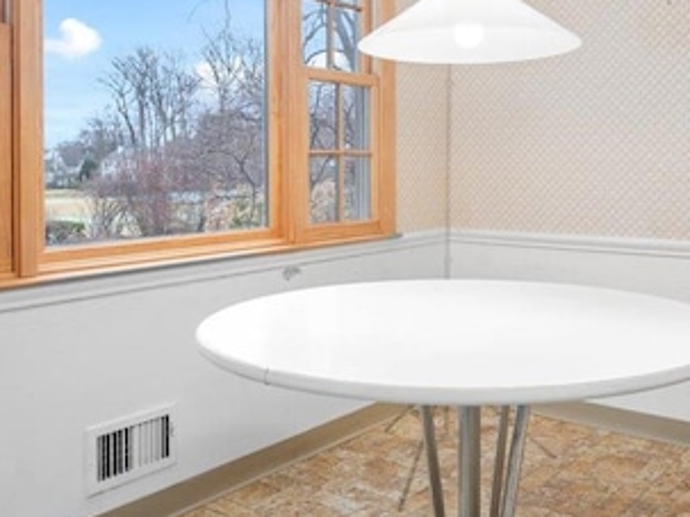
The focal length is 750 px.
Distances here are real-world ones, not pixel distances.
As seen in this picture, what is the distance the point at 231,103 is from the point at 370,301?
1249 millimetres

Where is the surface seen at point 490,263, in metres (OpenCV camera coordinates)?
(0.75, 0.02, 3.80)

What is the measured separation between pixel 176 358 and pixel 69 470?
0.47 meters

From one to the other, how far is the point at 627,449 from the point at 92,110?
2.49 meters

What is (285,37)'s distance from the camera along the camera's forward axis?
10.2 ft

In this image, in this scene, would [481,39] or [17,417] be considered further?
[17,417]

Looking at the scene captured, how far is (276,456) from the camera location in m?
3.14

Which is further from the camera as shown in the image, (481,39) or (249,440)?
(249,440)

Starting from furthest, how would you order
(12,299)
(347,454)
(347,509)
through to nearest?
1. (347,454)
2. (347,509)
3. (12,299)

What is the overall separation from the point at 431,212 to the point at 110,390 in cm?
186

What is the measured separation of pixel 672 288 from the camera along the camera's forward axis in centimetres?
317

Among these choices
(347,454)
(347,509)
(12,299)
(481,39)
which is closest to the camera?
(481,39)

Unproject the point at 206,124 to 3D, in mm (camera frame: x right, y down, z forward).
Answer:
(-527, -528, 2989)

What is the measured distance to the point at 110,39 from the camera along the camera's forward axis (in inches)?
106

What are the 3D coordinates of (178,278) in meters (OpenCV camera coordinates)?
(-0.56, 0.06, 2.75)

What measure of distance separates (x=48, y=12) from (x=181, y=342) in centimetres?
118

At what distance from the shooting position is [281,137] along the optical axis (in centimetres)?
317

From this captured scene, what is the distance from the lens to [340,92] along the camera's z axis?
343cm

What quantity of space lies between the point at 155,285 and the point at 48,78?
2.47 feet

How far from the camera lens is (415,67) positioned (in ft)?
11.9

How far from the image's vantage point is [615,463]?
3.04m

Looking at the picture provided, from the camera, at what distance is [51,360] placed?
7.98 ft

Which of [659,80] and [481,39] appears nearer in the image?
[481,39]
